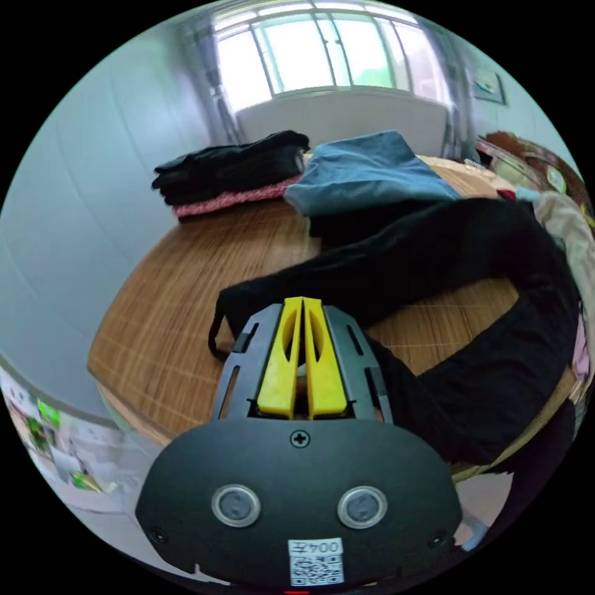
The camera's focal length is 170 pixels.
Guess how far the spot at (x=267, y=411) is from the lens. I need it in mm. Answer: roughly 61 mm
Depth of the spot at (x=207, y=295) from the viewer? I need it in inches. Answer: roughly 16.3 in
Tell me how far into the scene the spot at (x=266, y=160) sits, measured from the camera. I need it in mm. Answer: roughly 526 mm
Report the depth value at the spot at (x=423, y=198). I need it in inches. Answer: roughly 10.8 in
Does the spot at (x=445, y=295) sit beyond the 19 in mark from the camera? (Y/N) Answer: N
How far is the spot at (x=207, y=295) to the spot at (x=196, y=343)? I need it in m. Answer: roughly 0.137 m
